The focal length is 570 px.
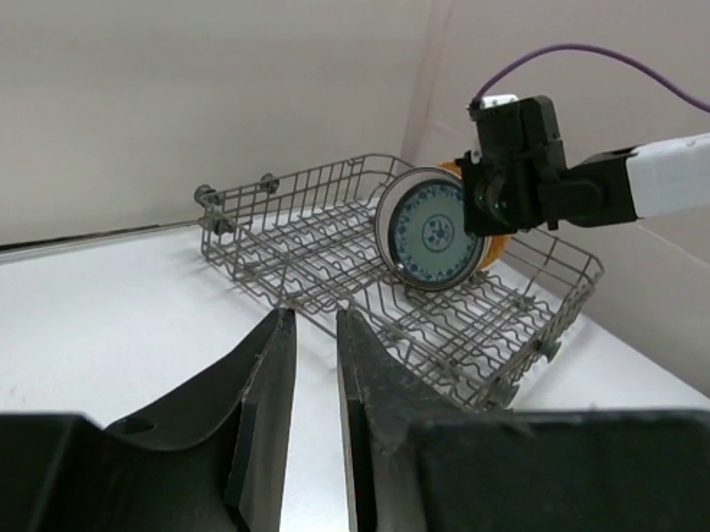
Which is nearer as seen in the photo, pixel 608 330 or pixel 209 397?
pixel 209 397

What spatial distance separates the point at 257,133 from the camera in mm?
889

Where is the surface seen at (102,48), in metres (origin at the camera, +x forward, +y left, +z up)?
(0.673, 0.310, 0.268)

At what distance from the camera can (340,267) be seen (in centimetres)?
83.9

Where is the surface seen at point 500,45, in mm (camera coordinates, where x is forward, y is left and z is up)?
(945, -244, 371)

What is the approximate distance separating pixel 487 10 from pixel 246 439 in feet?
3.314

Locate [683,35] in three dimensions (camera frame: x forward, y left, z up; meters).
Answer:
(0.746, -0.433, 0.304)

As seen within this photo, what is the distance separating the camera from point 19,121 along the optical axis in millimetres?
652

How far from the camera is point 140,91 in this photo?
0.731m

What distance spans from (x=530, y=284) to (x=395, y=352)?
0.314 metres

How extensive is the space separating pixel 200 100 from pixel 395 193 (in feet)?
1.020

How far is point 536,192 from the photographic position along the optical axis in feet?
1.774

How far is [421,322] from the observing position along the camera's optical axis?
766mm

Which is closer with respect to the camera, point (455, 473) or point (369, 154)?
point (455, 473)

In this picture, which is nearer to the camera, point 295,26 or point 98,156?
point 98,156

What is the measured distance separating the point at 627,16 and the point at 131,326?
30.61 inches

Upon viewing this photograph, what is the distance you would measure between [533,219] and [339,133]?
0.542m

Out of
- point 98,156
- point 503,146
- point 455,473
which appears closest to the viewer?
point 455,473

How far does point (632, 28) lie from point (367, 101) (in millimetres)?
431

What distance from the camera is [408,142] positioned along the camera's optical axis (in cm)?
113.6

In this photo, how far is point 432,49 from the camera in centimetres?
103.9

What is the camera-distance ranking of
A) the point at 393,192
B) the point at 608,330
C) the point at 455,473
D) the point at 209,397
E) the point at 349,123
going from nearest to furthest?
the point at 455,473
the point at 209,397
the point at 393,192
the point at 608,330
the point at 349,123

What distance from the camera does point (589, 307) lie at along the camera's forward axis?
0.941 metres
